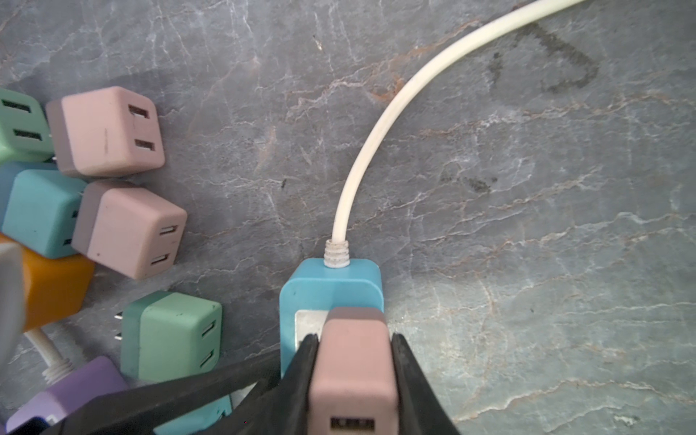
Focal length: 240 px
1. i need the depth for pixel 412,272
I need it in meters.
about 0.138 meters
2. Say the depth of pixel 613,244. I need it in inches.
about 4.9 inches
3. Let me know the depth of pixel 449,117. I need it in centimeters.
about 13.0 centimeters
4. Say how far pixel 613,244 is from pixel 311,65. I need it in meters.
about 0.181 meters
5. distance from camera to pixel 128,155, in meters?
about 0.132 meters
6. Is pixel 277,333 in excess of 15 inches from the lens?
no
